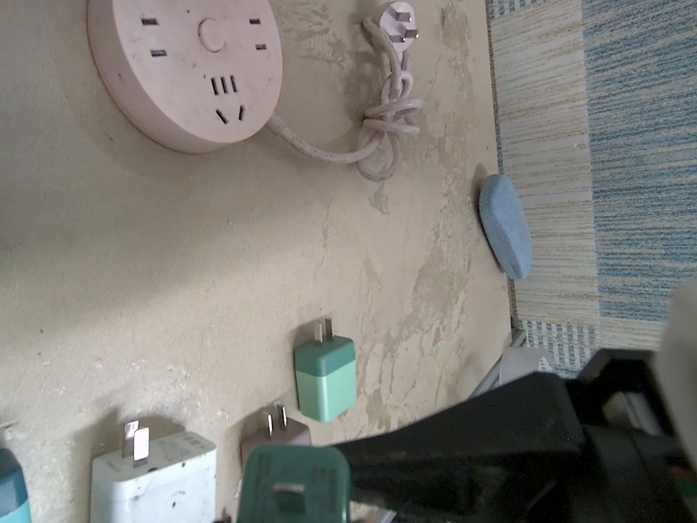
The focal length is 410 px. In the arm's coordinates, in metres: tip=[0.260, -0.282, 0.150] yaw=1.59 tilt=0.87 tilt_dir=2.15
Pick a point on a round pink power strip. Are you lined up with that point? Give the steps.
Round pink power strip: pixel (186, 33)
Going straight down, the gripper lands at: (294, 487)
Error right in the image: about 0.039 m, ignoring height (the point only appears left of the landing spot because of the viewpoint)
Error up in the image: about 0.141 m
Image right, in the arm's axes = (cos(yaw), sin(yaw)) = (cos(1.59), sin(1.59)) = (-0.019, 1.000)
Image up, in the arm's axes = (-sin(yaw), cos(yaw)) = (-1.000, -0.019)
Move = error right * image right + error up * image up = 0.039 * (-0.019, 1.000) + 0.141 * (-1.000, -0.019) = (-0.142, 0.036) m
Goal = tip + move = (0.260, -0.282) + (-0.142, 0.036) = (0.118, -0.246) m
Length of the move = sqrt((-0.142)^2 + 0.036^2) = 0.146 m
Lined up (within 0.02 m)? 0.146 >= 0.02, so no
